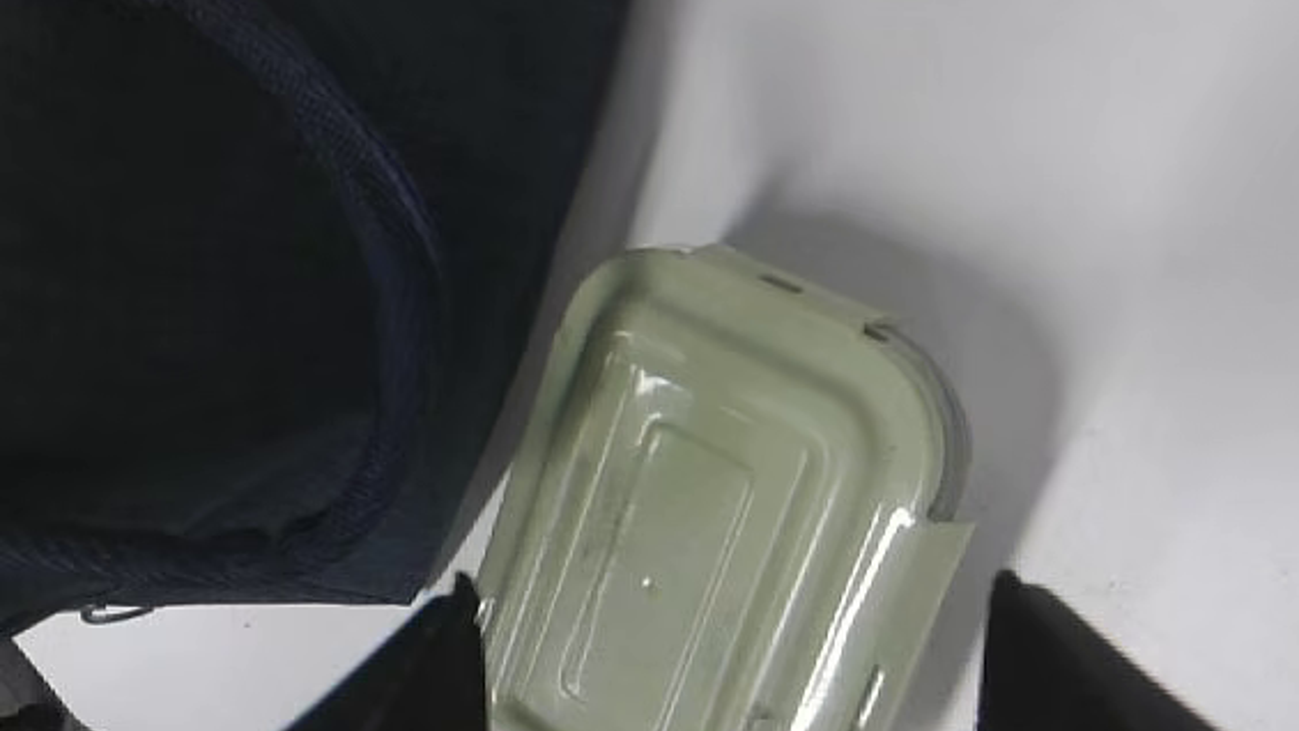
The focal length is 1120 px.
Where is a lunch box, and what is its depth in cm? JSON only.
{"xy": [670, 534], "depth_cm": 25.4}
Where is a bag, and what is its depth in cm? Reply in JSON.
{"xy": [210, 256], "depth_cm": 22.4}
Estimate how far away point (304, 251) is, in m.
0.245
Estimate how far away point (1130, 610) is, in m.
0.262
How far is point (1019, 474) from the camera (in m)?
0.275
